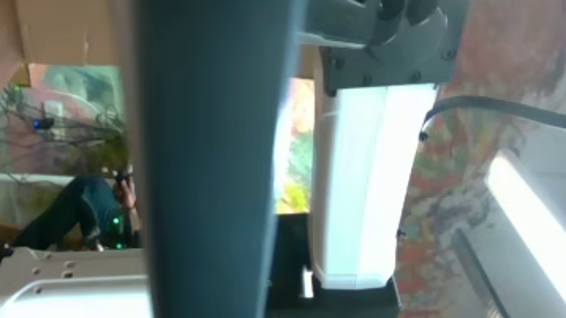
<question>Is the spot at pixel (59, 130) more distant from the camera than 100 centimeters?</question>
<answer>yes</answer>
<question>Which one is closer to the lens, the spot at pixel (524, 21) or the spot at pixel (339, 70), in this image?</question>
<answer>the spot at pixel (339, 70)</answer>
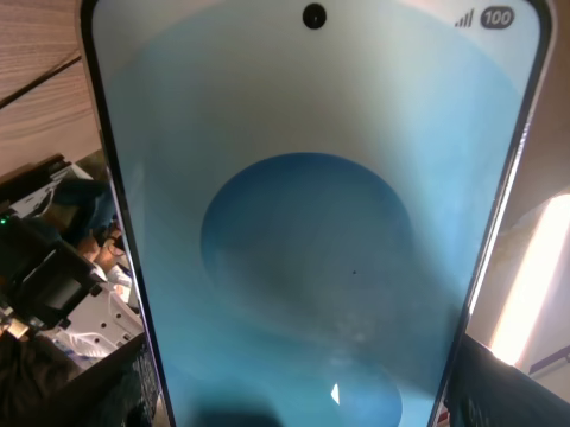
<question>Is the spot at pixel (532, 318) more distant from the camera than 300 centimeters?</question>
<answer>no</answer>
<question>Which one is closer to the lens, the spot at pixel (64, 55) or the spot at pixel (201, 192), in this image?</question>
<answer>the spot at pixel (201, 192)</answer>
